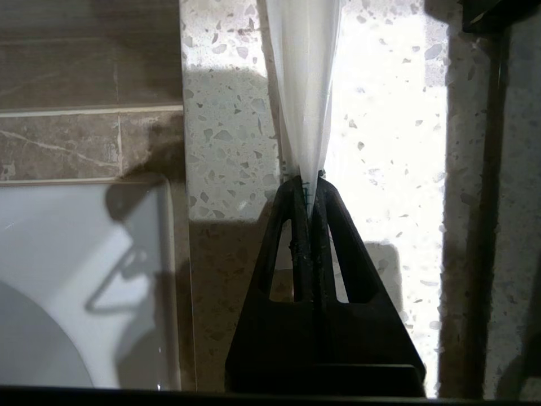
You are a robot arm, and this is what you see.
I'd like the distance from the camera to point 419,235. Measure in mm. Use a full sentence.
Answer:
The depth at point 419,235 is 134 mm.
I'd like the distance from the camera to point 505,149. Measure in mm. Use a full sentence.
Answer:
The image puts point 505,149 at a depth of 126 mm.
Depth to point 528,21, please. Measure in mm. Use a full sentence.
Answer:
Seen from the camera, point 528,21 lies at a depth of 113 mm.
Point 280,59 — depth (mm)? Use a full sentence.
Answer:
The camera is separated from point 280,59 by 132 mm.
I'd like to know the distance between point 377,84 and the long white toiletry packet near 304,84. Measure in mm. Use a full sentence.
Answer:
Going straight from point 377,84 to the long white toiletry packet near 304,84 covers 26 mm.
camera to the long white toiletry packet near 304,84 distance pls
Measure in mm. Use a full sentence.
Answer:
Along the camera's viewing axis, the long white toiletry packet near 304,84 is 130 mm out.
